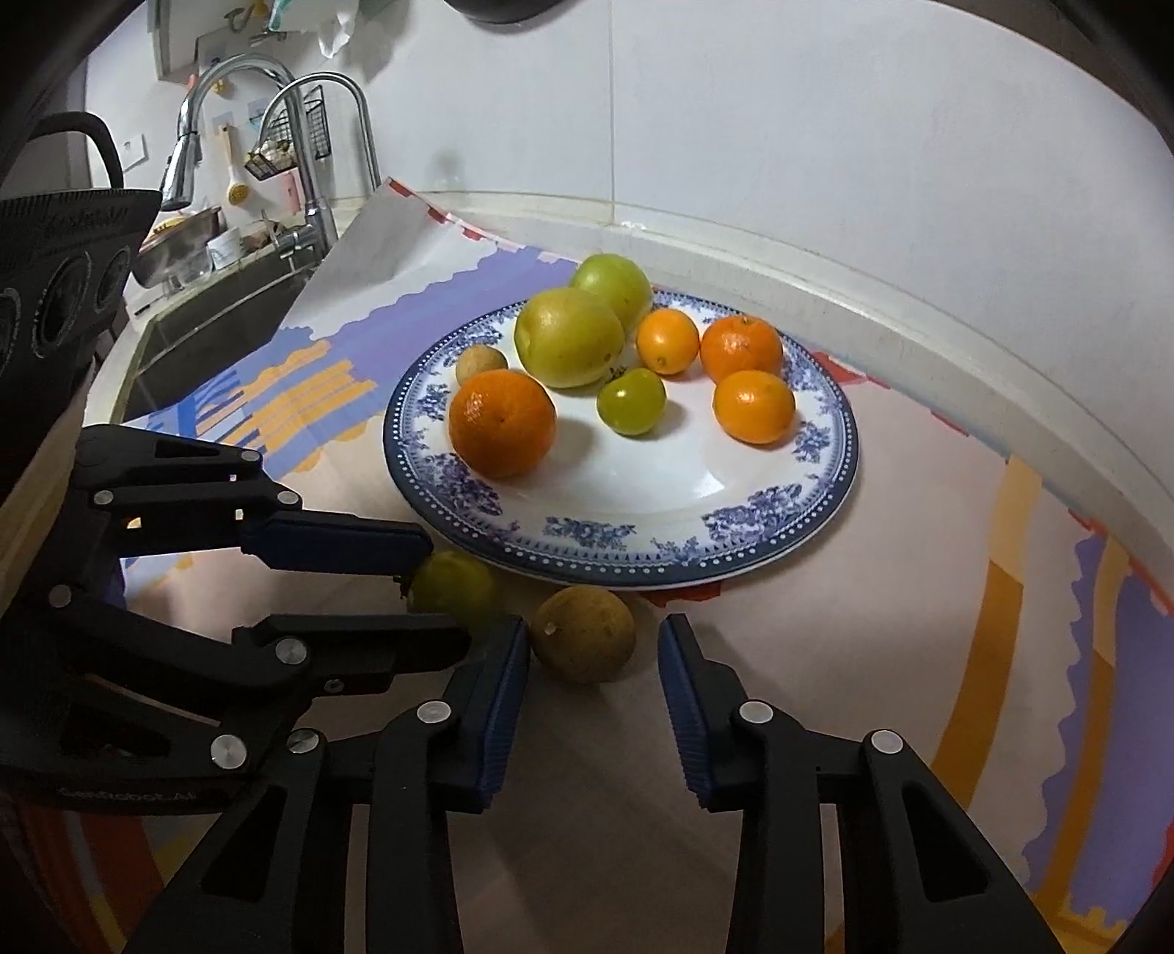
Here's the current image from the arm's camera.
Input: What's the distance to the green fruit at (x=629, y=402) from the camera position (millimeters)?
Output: 178 millimeters.
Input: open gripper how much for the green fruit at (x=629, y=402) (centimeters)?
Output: 2.9 centimeters.
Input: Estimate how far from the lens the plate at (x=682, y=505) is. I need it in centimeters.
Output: 16.2 centimeters.
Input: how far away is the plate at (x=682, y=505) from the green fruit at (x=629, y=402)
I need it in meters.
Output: 0.048 meters.
